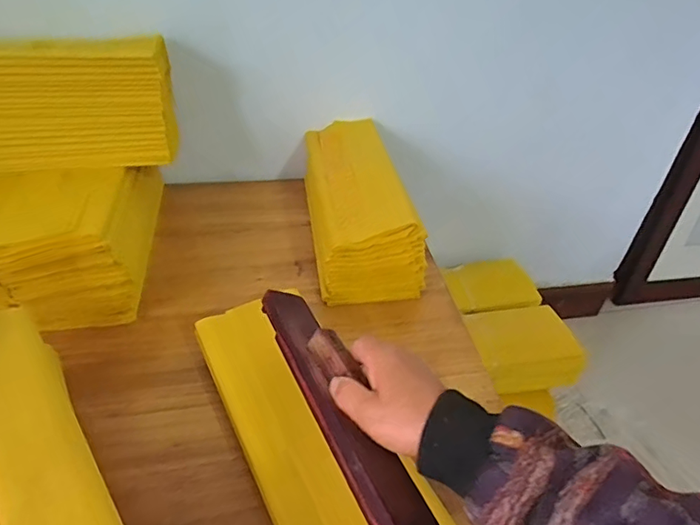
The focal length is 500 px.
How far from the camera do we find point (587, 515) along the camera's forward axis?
286mm

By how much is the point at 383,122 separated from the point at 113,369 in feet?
3.636

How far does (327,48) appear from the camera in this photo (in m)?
1.477

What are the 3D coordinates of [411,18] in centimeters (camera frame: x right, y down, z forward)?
(15.8, -63.1, 129.9)

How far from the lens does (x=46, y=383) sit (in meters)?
0.384

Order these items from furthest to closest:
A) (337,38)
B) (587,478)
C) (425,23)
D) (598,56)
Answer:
(337,38)
(425,23)
(598,56)
(587,478)

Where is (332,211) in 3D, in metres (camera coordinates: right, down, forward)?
(-0.023, -0.066, 0.655)

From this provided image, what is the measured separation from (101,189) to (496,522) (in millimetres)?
545

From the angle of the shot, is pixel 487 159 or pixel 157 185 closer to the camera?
pixel 157 185

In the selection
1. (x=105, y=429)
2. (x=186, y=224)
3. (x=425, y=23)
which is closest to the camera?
(x=105, y=429)

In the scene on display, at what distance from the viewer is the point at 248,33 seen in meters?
1.527

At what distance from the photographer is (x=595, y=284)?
125.1 cm

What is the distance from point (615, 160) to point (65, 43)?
1039 millimetres

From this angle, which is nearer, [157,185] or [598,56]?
[157,185]

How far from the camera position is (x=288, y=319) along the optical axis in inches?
18.25

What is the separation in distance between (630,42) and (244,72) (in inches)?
42.98

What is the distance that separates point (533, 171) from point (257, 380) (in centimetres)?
97.4

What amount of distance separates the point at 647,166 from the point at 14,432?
3.777ft

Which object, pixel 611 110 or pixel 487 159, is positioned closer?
pixel 611 110

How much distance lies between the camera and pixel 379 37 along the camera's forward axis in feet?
4.493

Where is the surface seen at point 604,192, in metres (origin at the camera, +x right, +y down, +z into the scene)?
(0.579, -0.159, 1.139)

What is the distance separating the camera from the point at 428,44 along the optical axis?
4.257 ft

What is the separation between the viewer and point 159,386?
534 millimetres
